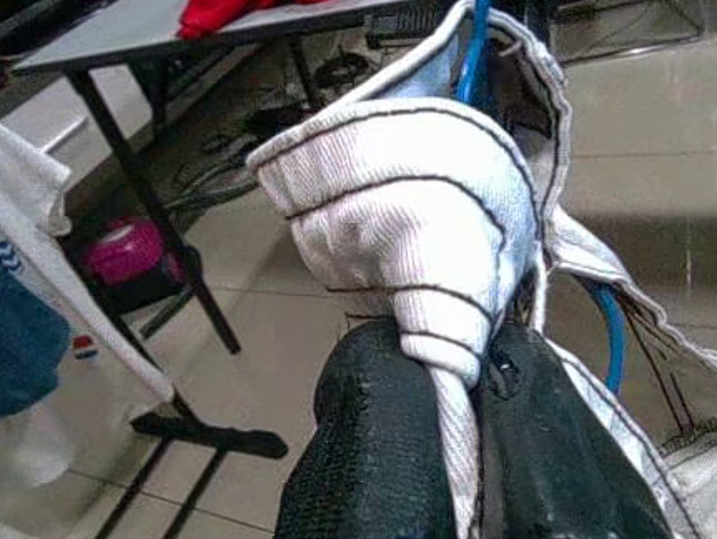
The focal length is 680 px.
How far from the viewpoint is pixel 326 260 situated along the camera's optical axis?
8.5 centimetres

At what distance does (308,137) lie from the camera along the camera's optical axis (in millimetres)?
83

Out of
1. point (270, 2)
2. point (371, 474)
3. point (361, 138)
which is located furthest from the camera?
point (270, 2)

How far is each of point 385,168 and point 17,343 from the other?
91.1 cm

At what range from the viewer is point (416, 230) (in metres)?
0.077

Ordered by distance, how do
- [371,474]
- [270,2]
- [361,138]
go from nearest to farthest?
[371,474] → [361,138] → [270,2]

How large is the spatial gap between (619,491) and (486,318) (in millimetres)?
23

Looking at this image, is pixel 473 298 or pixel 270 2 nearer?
pixel 473 298

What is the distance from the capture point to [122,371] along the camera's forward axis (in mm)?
1025

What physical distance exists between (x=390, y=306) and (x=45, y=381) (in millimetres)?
924

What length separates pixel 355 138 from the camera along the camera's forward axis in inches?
3.20

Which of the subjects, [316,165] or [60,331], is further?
[60,331]

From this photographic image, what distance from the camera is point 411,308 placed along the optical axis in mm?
75

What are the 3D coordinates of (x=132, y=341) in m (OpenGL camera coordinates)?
(-0.371, -0.121, -1.128)

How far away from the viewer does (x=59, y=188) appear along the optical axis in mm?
886

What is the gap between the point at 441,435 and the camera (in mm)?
67

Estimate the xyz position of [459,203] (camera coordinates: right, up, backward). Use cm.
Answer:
(1.2, 0.8, -7.9)

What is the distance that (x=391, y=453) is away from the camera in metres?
0.061

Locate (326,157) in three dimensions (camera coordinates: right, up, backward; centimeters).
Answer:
(-0.4, 1.3, -8.2)

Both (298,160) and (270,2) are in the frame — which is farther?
(270,2)

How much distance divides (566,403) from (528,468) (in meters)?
0.010

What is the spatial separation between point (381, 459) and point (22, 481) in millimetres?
1156
